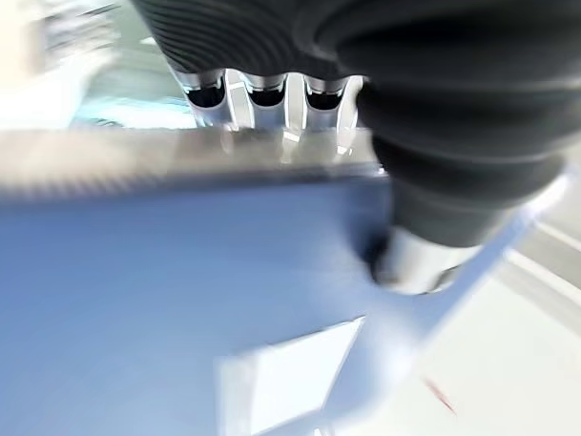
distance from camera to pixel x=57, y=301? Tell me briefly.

2.7 inches or so.

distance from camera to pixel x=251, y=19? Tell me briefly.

2.7 inches or so.

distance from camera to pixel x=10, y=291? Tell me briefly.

2.5 inches or so.

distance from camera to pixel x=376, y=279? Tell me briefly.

3.9 inches or so.

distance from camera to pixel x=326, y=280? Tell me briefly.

3.7 inches or so.

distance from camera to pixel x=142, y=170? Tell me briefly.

2.6 inches or so.

